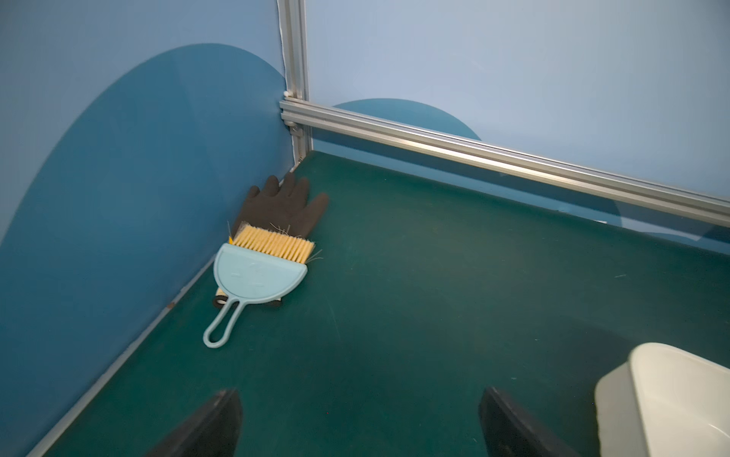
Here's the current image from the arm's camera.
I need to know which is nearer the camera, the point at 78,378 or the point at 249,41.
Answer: The point at 78,378
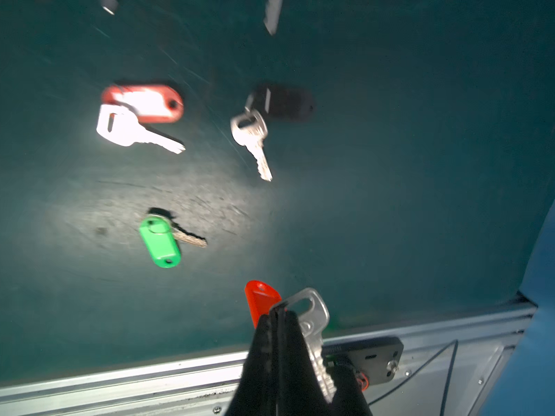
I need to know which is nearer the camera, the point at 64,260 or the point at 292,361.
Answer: The point at 292,361
